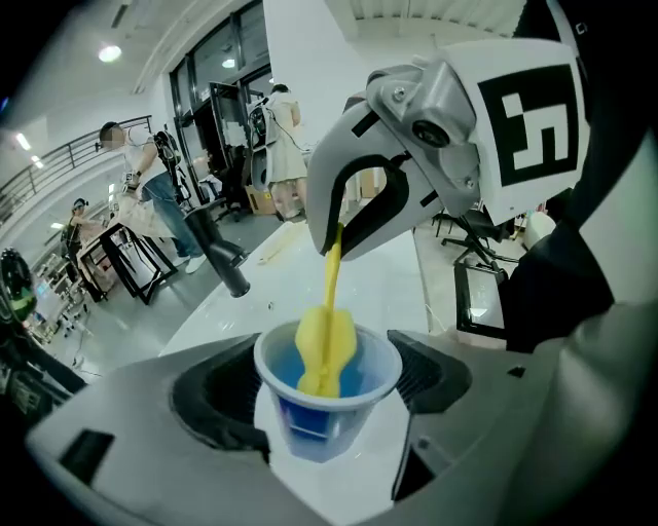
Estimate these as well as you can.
Need the camera-distance difference: point 192,283 minus point 315,232. Give it in cm. Roughly is fine.
102cm
If I'm looking through this camera, how far away is point 287,136? Give it in cm. Roughly is fine.
136cm
What is the depth value of point 327,194? Give it in cm. Roughly is fine.
10cm
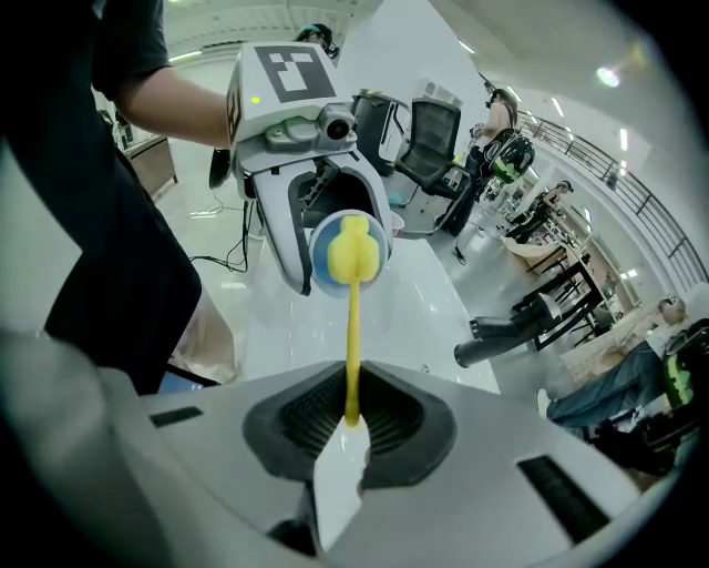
If I'm looking through this camera, how far away is the brush @ 353,344? Give it in cm. Roughly is fine.
11cm
What is the depth value of point 495,200? Give it in cm. Roughly is fine.
299cm
